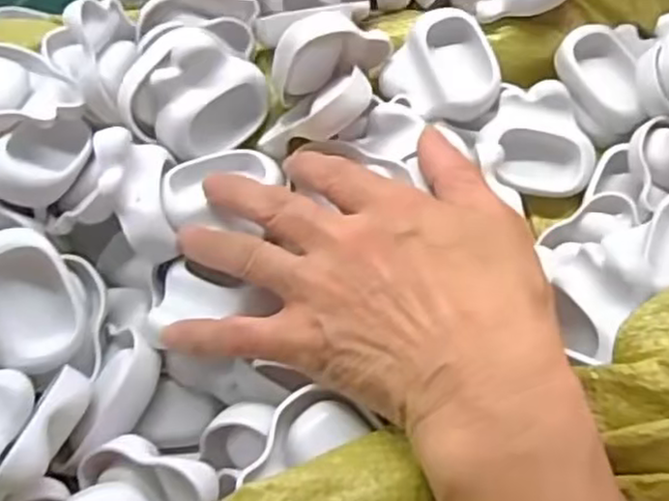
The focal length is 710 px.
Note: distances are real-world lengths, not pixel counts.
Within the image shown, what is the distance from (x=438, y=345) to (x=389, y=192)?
69 mm

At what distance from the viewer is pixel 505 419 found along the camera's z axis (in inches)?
8.82

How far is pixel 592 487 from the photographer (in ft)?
0.711

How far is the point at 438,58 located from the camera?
0.379 metres

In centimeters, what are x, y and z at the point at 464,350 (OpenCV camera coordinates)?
(4.4, 3.3, 23.5)

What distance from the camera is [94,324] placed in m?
0.338

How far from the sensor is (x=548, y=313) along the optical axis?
0.242 m

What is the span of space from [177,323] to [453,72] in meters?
0.194

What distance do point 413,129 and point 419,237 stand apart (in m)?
0.114

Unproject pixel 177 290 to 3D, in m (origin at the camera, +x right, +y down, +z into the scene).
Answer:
(-0.069, 0.017, 0.328)

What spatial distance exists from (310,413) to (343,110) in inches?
5.62

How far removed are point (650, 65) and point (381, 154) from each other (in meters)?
0.147

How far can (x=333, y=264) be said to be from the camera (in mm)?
272

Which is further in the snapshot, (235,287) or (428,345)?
(235,287)

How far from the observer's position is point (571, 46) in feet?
1.195

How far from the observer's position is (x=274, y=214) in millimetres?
294

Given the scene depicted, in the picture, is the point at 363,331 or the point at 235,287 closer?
the point at 363,331

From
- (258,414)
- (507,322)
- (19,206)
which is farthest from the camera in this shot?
(19,206)

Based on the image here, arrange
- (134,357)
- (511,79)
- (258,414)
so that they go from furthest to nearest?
(511,79), (134,357), (258,414)

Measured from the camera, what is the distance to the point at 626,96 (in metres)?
0.357

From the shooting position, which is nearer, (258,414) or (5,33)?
(258,414)

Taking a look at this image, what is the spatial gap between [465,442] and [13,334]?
19.8cm

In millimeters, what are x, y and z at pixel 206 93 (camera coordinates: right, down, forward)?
(-63, -80, 356)
